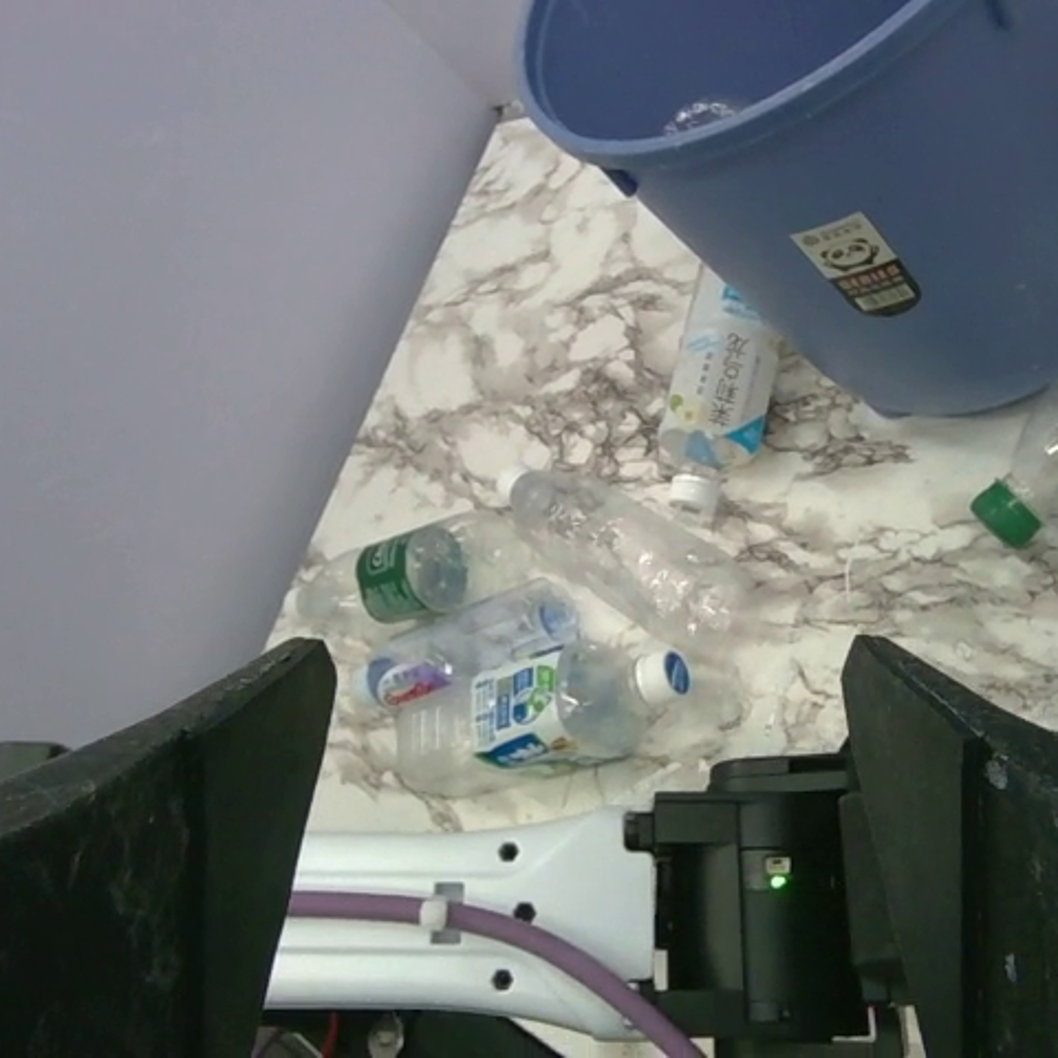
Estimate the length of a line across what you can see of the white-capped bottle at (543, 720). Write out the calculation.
Real span ≈ 6.8 cm
Edges: (528, 660), (556, 771)
Span in pixels = √((556 - 528)² + (771 - 660)²) = 114 px
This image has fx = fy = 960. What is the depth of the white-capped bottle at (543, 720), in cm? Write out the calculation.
Distance from the camera = focal length · real span / span in pixels = 960 · 6.8 / 114 = 57.3 cm
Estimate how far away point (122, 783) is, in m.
0.089
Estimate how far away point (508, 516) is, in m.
0.724
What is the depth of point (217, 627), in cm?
86.5
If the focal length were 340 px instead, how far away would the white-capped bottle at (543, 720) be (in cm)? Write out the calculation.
Distance from the camera = focal length · real span / span in pixels = 340 · 6.8 / 114 = 20.3 cm
